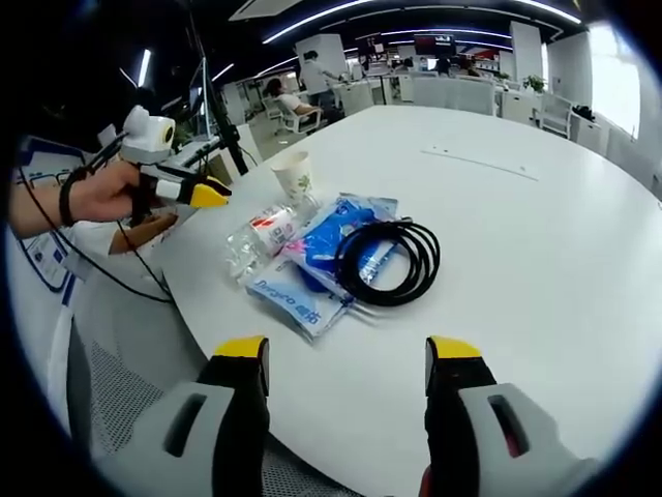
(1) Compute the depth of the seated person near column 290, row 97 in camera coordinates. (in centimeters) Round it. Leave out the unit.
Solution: 209
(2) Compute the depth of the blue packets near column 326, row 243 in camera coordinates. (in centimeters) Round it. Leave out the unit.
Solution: 28
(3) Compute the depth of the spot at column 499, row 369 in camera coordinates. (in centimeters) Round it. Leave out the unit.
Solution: 14
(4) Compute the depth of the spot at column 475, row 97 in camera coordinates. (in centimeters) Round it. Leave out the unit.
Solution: 76
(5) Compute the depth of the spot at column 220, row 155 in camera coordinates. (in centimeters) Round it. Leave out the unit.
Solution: 160
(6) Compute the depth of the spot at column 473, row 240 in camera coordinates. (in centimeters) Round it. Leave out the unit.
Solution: 25
